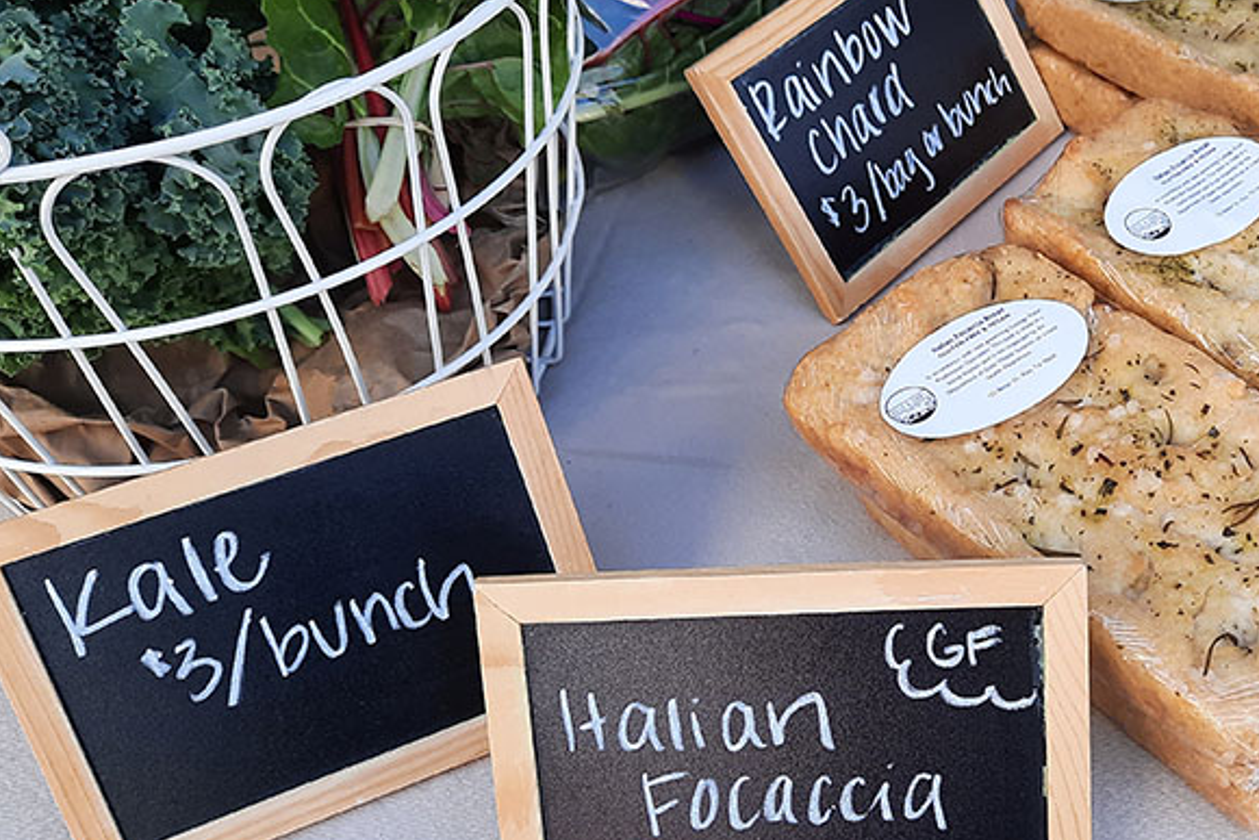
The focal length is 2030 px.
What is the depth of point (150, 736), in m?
0.589
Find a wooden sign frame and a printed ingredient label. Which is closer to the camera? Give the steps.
Wooden sign frame: pixel (202, 485), depth ≈ 59.3 cm
Printed ingredient label: pixel (984, 367), depth ≈ 65.9 cm
Compare the depths: 59.3 < 65.9
Answer: wooden sign frame
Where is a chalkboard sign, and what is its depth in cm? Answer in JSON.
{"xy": [265, 624], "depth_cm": 60.0}
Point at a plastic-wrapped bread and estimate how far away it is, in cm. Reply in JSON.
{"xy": [1145, 508], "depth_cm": 61.7}
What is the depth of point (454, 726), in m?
0.619
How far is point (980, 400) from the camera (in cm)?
65.1
